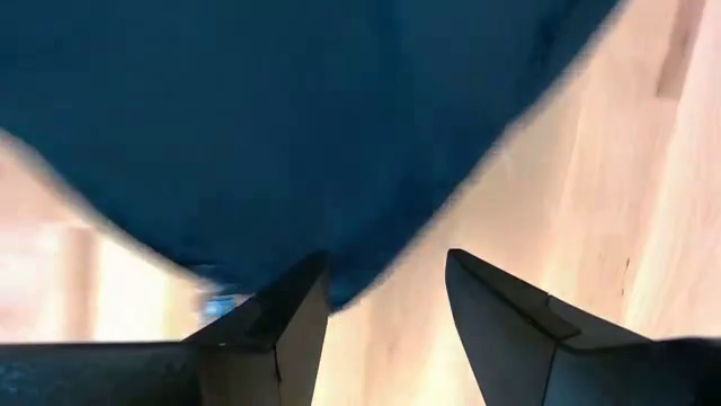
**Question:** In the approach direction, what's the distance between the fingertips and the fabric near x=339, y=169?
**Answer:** 3.5 inches ahead.

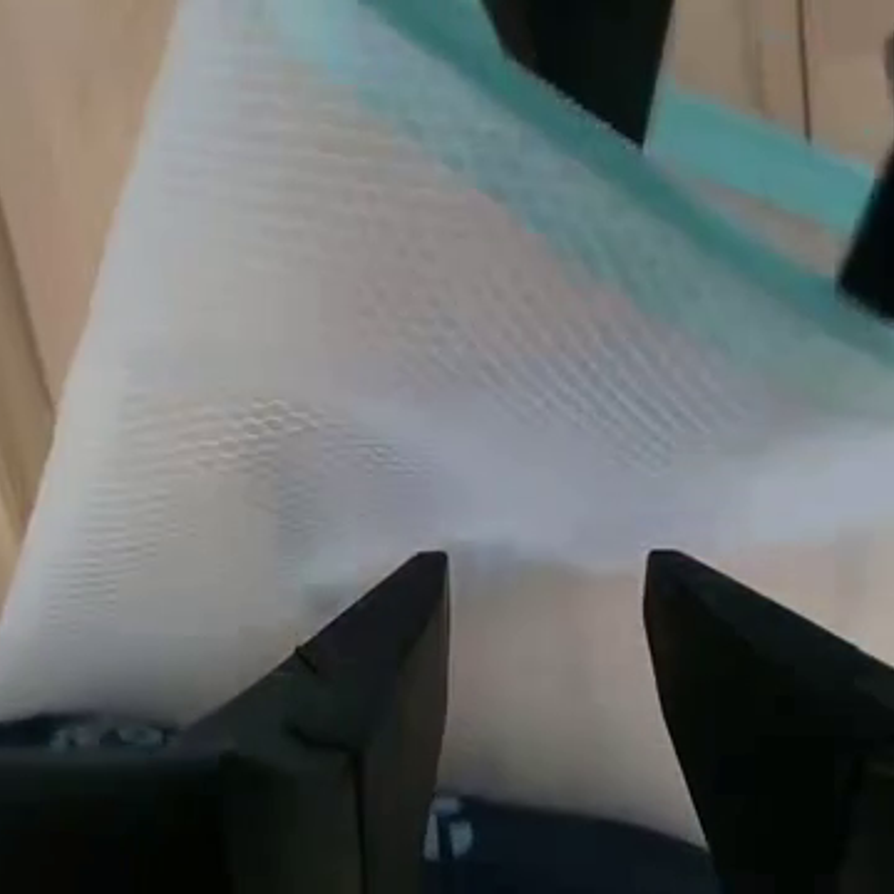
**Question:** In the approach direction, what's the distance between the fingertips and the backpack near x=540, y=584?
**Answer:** 4.1 inches ahead.

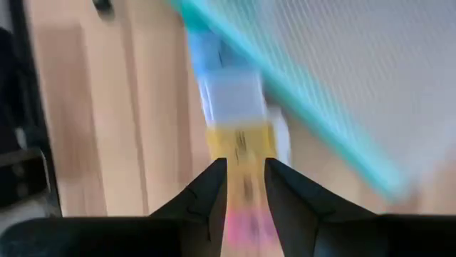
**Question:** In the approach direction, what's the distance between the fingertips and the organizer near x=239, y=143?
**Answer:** 1.8 inches ahead.

